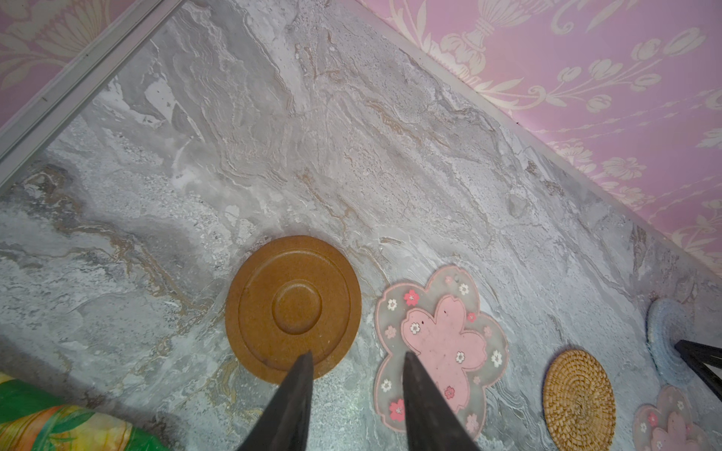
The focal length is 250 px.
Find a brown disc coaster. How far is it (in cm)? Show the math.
Location: (294, 295)
Edge pixels: (225, 319), (361, 298)
Apparent span = sqrt((361 - 225)**2 + (319 - 298)**2) = 138 px
Real span ~ 10.8 cm
Distance = focal length * real span / apparent span = 250 * 10.8 / 138 = 19.6 cm
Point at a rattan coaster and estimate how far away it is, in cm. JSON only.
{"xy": [580, 412], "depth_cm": 28.1}
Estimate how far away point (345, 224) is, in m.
0.245
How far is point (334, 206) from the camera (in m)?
0.245
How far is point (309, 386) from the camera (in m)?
0.089
